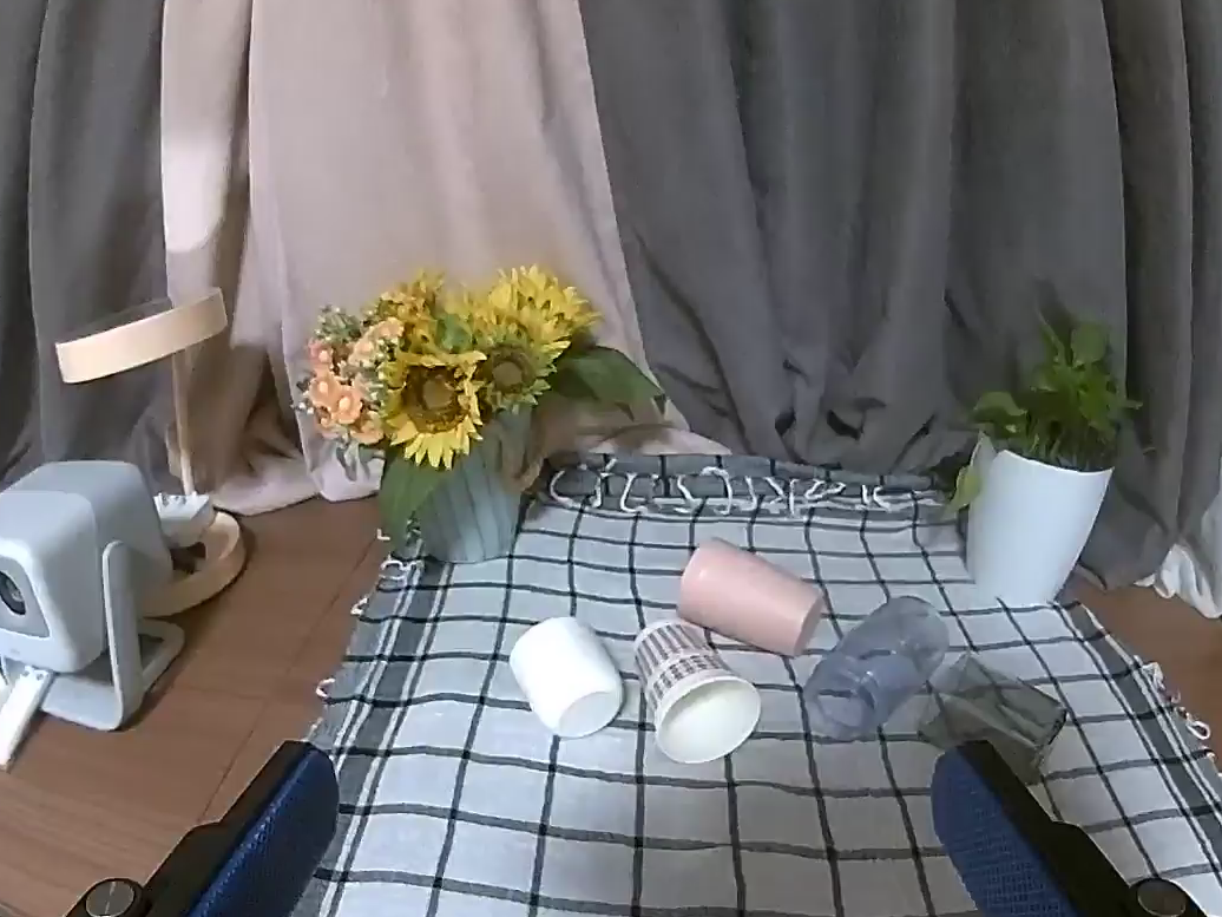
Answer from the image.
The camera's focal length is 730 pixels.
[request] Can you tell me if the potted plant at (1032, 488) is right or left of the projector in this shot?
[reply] right
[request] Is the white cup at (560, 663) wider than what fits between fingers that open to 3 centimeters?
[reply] yes
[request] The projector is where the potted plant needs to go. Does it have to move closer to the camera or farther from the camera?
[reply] closer
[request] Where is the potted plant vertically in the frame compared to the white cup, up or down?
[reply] up
